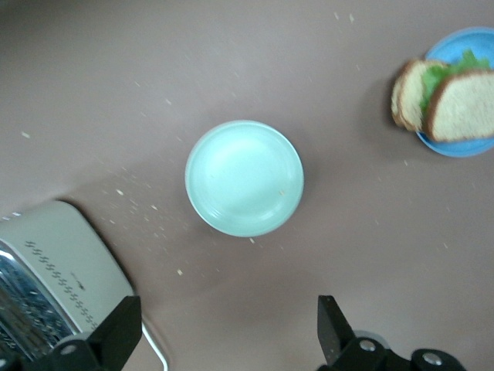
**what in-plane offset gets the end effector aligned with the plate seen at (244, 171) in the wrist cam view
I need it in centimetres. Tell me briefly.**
0.1 centimetres to the right and 6.0 centimetres up should do it.

